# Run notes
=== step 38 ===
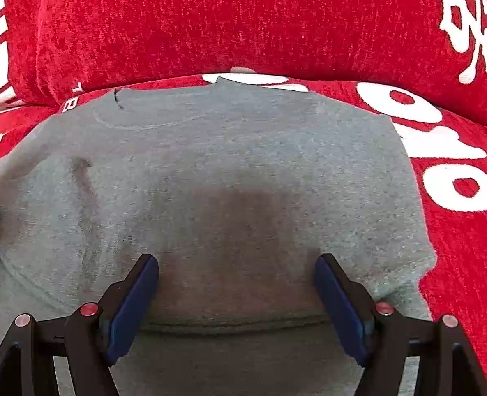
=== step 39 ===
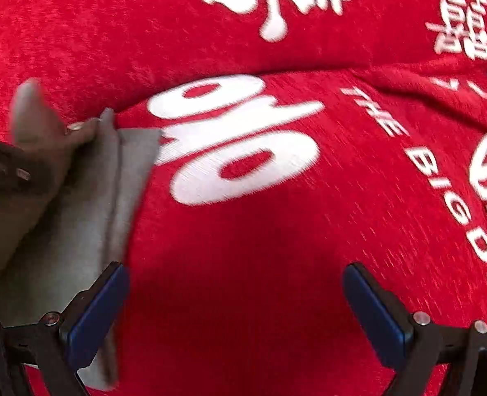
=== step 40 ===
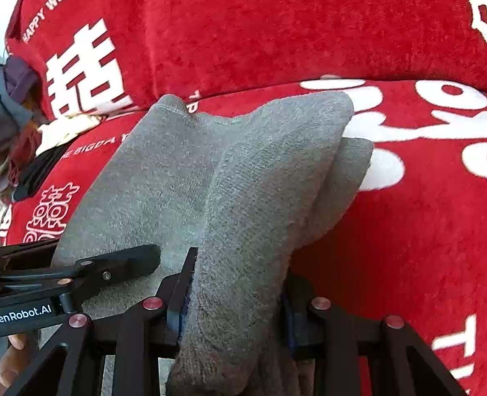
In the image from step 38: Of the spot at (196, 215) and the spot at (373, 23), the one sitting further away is the spot at (373, 23).
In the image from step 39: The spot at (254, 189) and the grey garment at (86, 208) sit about 12.7cm from each other.
